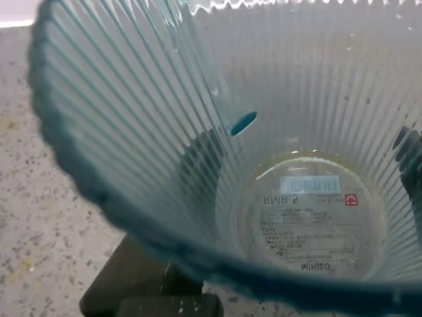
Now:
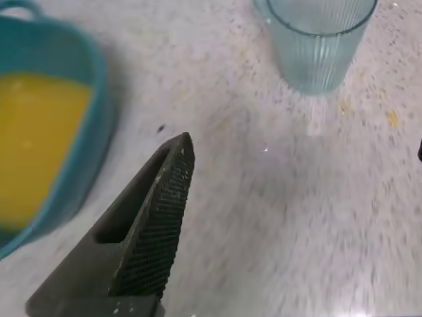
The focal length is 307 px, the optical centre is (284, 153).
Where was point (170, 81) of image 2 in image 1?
[20, 231]
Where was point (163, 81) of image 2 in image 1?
[7, 229]
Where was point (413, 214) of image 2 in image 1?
out of view
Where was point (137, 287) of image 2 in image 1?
on the gripper
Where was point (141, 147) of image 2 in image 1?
out of view
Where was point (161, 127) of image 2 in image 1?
out of view
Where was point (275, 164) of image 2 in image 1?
out of view
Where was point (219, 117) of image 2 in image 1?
out of view
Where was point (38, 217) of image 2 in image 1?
out of view
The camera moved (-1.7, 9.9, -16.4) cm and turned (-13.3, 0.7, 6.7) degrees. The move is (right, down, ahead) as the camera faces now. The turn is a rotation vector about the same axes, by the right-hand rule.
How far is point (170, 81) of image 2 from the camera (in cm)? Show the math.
In image 1: (20, 231)
Lens distortion: small
With the camera's turn undone = (20, 231) rotated by (13.3, -0.7, -6.7) degrees = (31, 188)
Disparity in x = 31 - 170 = -139 px
Pixels from centre = 31 - 284 = -253 px
Depth = (focal length * move right - pixels from centre * move ahead) / disparity = (307 * (-1.7) - (-253) * (-16.4)) / (-139) = (-521.9 - 4149.2) / (-139) = -4671.1 / (-139) = 33.6 cm
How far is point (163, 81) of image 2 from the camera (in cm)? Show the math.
In image 1: (7, 229)
Lens distortion: small
With the camera's turn undone = (7, 229) rotated by (13.3, -0.7, -6.7) degrees = (18, 188)
Disparity in x = 18 - 163 = -145 px
Pixels from centre = 18 - 284 = -266 px
Depth = (focal length * move right - pixels from centre * move ahead) / disparity = (307 * (-1.7) - (-266) * (-16.4)) / (-145) = (-521.9 - 4362.4) / (-145) = -4884.3 / (-145) = 33.7 cm
